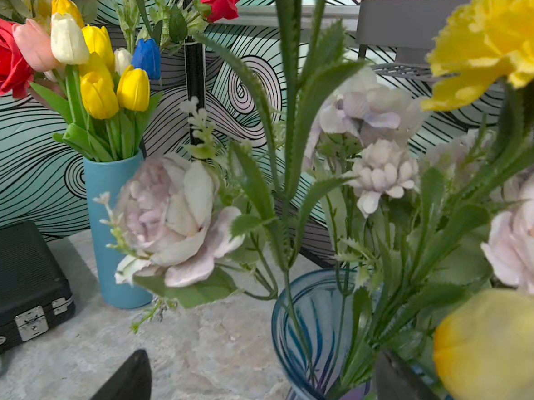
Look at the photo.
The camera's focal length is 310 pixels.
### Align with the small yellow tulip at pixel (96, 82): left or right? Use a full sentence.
With the gripper as reference, the small yellow tulip at pixel (96, 82) sits to the left.

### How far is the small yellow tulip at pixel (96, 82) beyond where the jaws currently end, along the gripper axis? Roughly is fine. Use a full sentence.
The forward distance from the fingertips along the approach axis to the small yellow tulip at pixel (96, 82) is 0.25 m.

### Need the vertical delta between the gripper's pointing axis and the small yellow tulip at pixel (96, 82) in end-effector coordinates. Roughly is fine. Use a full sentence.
Aligning the fingers with the small yellow tulip at pixel (96, 82), as seen in the wrist camera, takes a vertical move of 0.05 m up.

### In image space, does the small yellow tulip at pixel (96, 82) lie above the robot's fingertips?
Yes.

